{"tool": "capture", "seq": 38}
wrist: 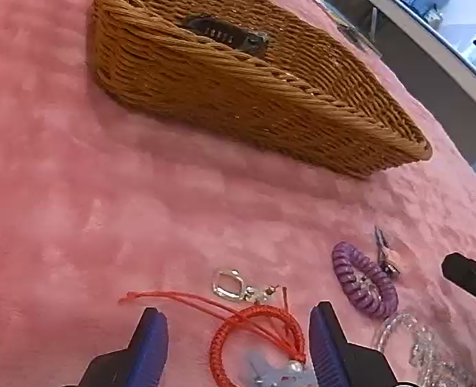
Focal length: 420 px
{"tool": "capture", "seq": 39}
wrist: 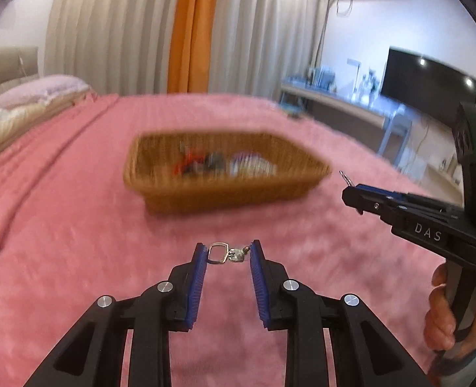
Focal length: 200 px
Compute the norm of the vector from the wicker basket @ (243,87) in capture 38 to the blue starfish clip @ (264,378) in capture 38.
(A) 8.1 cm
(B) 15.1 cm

B

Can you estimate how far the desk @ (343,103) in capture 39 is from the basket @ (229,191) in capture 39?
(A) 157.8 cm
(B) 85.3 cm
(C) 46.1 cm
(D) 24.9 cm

A

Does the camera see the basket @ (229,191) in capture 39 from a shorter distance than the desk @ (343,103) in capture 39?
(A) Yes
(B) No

A

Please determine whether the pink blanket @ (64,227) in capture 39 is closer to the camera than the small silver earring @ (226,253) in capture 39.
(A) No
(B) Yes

A

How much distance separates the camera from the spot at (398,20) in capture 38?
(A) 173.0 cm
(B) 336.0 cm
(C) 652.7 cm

A

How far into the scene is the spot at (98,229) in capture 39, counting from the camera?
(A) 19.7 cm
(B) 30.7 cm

A

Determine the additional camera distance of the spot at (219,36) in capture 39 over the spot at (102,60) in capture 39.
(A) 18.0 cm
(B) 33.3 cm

B

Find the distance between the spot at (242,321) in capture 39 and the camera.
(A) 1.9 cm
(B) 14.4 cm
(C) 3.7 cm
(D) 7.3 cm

B

